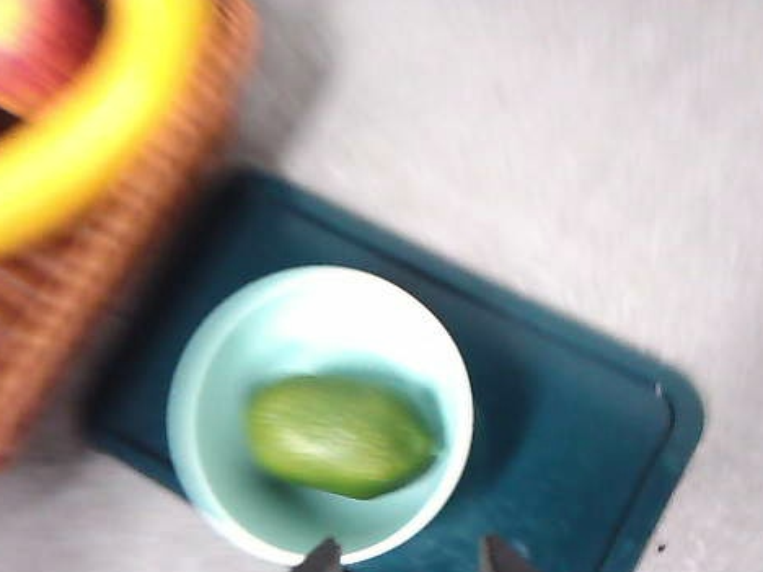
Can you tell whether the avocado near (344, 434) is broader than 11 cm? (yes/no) No.
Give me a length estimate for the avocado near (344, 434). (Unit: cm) 8.1 cm.
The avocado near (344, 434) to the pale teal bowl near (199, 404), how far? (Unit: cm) 6.4 cm.
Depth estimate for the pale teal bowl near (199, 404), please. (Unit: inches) 12.0 in.
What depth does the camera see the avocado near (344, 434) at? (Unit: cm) 29.2 cm.
